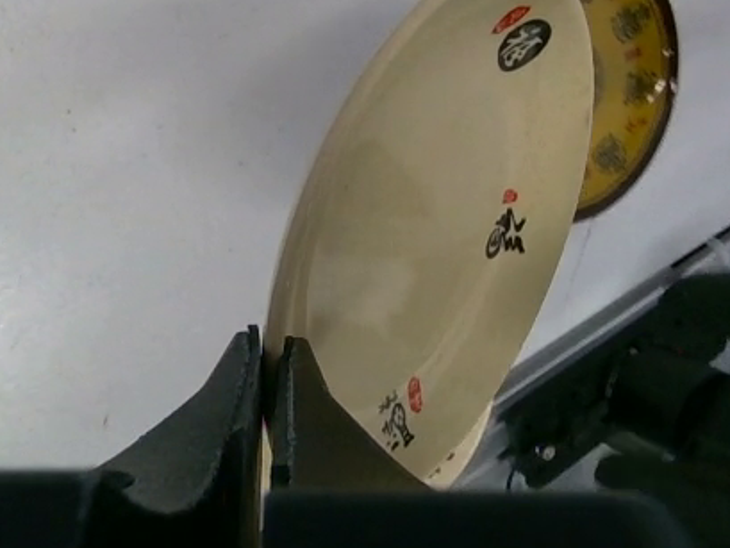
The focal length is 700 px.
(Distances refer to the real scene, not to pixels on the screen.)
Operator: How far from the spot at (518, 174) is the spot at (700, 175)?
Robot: About 32.2 centimetres, straight-line.
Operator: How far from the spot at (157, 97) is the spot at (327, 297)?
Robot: About 16.0 centimetres, straight-line.
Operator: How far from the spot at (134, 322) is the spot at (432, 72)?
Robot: About 20.0 centimetres, straight-line.
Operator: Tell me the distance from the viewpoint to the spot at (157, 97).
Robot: Somewhere near 29.4 centimetres.
